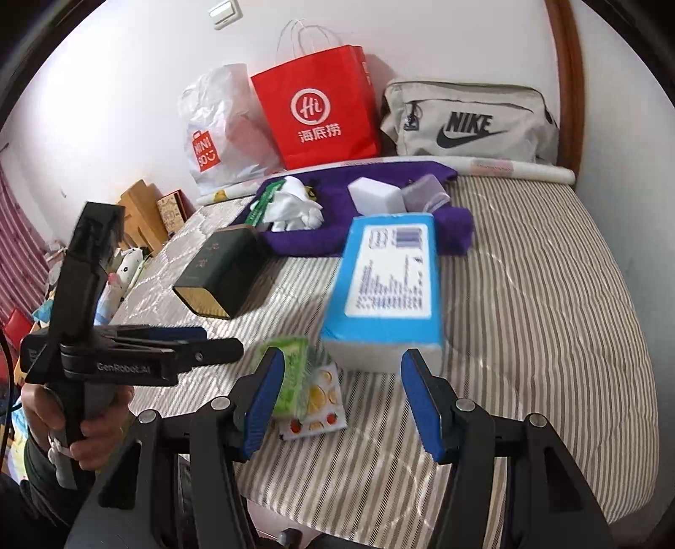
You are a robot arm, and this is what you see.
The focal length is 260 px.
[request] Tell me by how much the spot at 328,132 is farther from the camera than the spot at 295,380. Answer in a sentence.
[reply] From the viewpoint, the spot at 328,132 is farther than the spot at 295,380 by approximately 0.280 m.
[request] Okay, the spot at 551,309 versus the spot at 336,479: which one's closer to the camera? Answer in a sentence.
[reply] Of the spot at 551,309 and the spot at 336,479, the camera is closer to the spot at 336,479.
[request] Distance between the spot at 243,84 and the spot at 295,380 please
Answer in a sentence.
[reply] The direct distance between the spot at 243,84 and the spot at 295,380 works out to 0.630 m.
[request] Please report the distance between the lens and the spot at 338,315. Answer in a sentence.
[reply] From where the picture was taken, the spot at 338,315 is about 0.198 m away.
